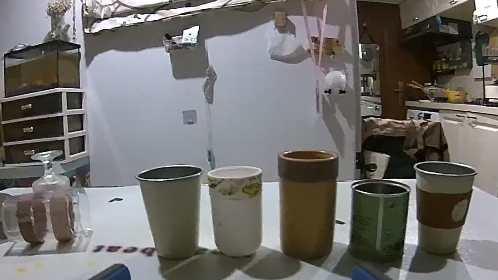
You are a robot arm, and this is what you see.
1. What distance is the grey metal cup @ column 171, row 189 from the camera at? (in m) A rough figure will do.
0.39 m
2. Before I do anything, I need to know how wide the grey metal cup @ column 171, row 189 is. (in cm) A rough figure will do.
7 cm
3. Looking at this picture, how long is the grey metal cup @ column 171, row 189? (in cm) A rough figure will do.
12 cm
